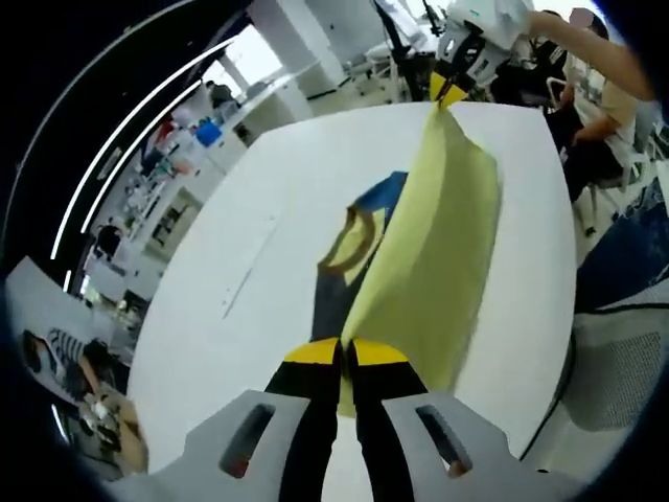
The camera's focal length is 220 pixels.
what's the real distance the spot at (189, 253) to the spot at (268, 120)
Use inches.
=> 110.0 in
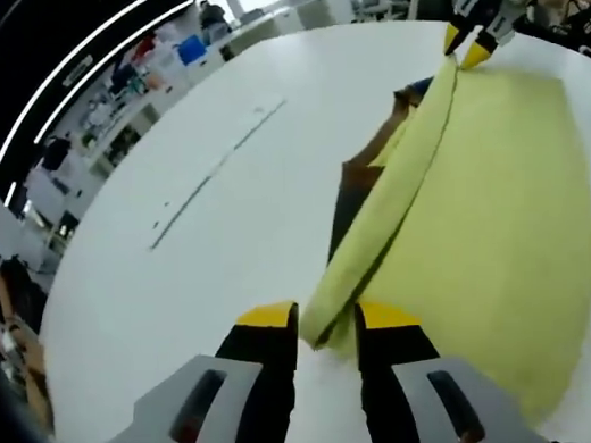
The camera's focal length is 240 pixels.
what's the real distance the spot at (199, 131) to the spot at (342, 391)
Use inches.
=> 18.2 in
